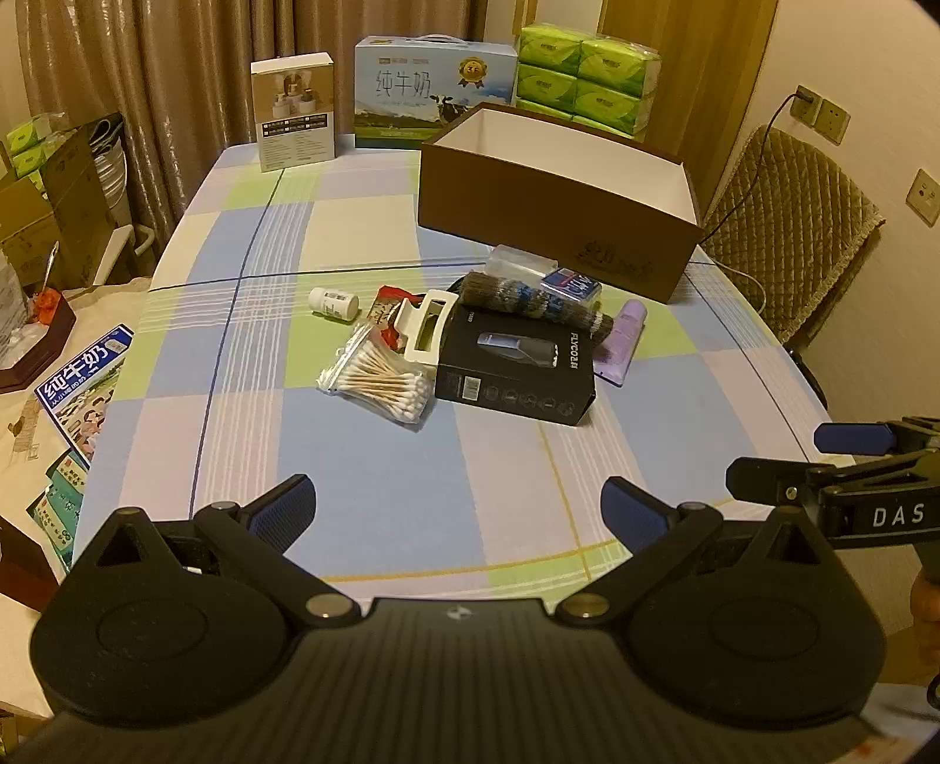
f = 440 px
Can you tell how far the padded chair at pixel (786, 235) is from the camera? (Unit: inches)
30.3 in
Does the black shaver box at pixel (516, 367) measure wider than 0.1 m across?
nope
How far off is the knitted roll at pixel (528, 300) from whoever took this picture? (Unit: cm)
37.3 cm
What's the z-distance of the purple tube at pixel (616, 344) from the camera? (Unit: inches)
16.6 in
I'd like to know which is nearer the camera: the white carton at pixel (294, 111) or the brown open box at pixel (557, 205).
the brown open box
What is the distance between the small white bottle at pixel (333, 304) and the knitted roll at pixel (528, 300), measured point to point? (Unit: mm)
189 mm
